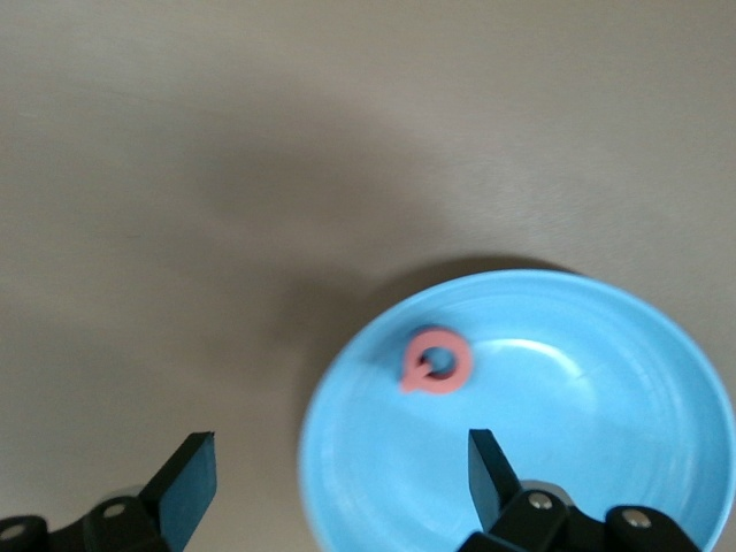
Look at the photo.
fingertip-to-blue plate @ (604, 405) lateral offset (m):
0.125 right
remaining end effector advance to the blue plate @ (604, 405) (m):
0.049
